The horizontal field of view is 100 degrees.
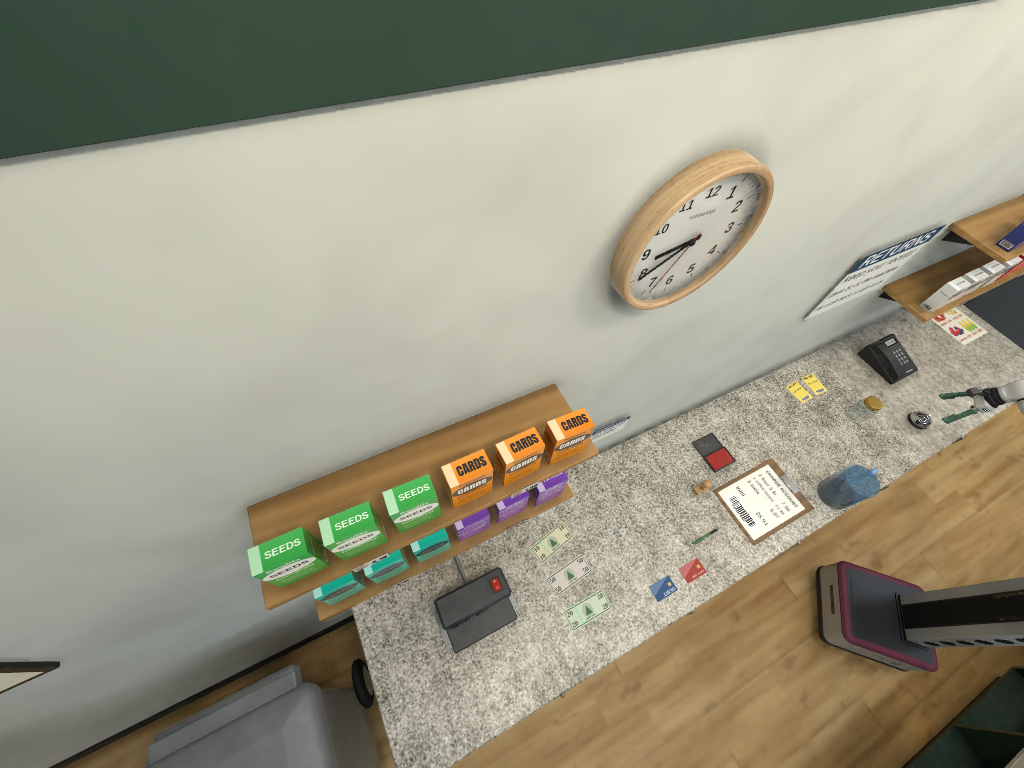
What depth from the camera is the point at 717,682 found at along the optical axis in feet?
6.924

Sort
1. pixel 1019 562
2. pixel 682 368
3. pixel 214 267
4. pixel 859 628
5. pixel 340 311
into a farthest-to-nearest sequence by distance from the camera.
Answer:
pixel 1019 562 → pixel 859 628 → pixel 682 368 → pixel 340 311 → pixel 214 267

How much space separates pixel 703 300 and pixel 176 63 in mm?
1040

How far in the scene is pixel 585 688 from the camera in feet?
6.773

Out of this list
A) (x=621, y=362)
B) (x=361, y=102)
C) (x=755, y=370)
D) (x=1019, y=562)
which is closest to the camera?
(x=361, y=102)

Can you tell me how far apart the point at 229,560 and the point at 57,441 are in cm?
59.2

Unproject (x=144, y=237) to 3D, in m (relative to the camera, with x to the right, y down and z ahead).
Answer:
(-0.335, -0.134, 0.395)

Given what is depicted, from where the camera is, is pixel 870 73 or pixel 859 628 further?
pixel 859 628

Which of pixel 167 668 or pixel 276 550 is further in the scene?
pixel 167 668

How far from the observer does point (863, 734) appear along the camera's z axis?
80.16 inches

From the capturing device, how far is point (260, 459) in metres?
0.746

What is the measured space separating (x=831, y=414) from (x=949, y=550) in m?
1.552

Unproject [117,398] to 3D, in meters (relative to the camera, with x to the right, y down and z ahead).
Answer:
(-0.472, 0.017, 0.517)

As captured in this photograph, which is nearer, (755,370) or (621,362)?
(621,362)

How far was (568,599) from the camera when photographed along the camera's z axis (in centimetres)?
144.9

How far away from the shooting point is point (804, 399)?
1942mm

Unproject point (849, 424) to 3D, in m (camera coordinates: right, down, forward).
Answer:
(1.474, 0.177, 1.888)

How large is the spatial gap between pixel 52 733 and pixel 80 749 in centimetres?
51.8

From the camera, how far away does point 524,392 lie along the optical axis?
1.013 m

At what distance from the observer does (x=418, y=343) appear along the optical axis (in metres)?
0.693

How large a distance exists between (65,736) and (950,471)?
4635mm

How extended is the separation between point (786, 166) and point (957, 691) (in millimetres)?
2927

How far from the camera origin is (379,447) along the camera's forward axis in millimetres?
904
